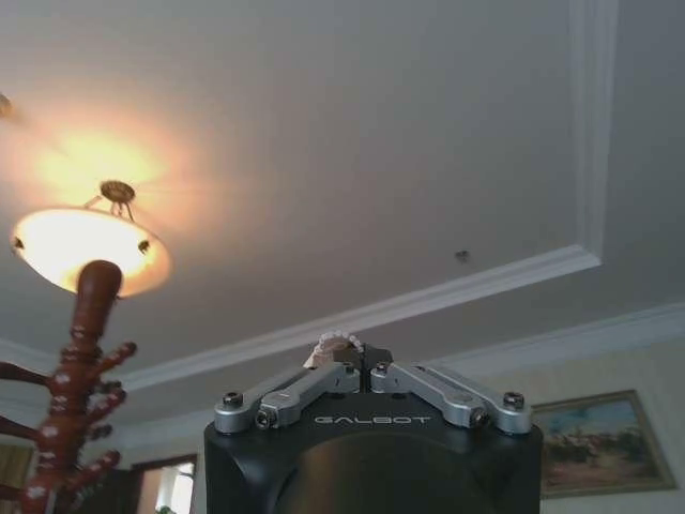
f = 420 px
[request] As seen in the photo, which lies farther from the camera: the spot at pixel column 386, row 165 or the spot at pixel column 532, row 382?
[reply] the spot at pixel column 532, row 382
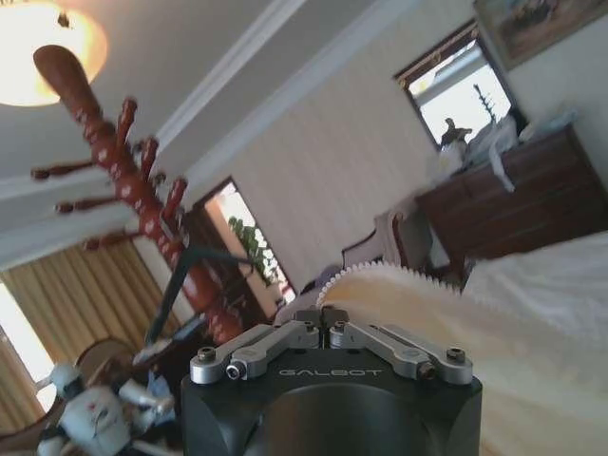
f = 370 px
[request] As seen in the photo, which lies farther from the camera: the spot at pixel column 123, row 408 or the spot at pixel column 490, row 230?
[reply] the spot at pixel column 490, row 230
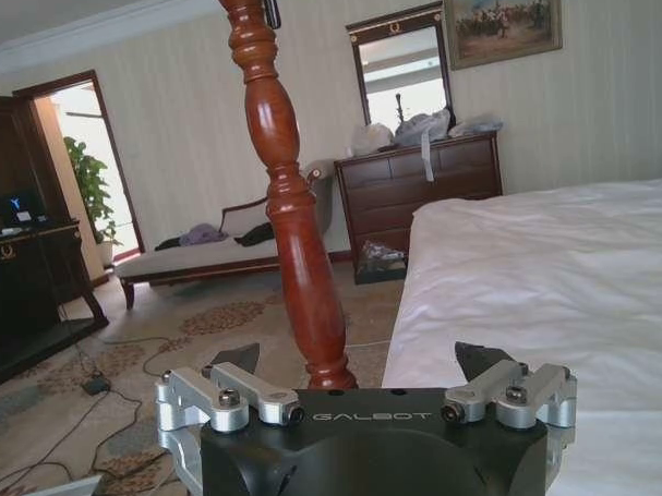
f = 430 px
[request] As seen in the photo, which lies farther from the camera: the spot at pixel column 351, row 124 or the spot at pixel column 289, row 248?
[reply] the spot at pixel column 351, row 124
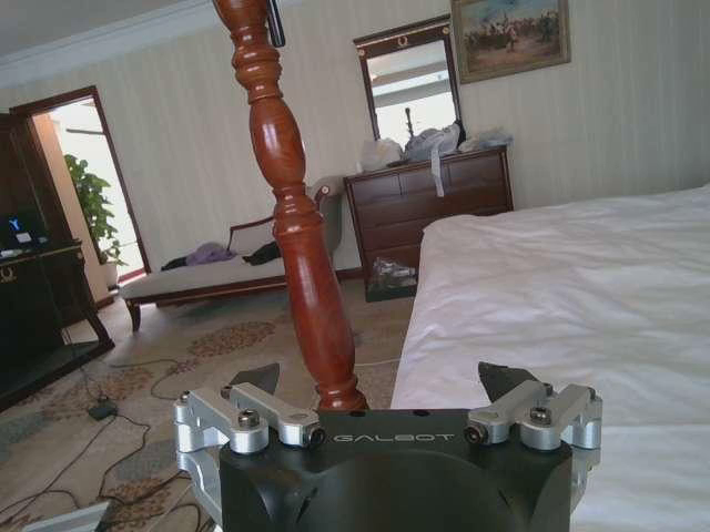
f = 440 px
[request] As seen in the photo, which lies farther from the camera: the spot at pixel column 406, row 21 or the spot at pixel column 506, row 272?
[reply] the spot at pixel column 406, row 21
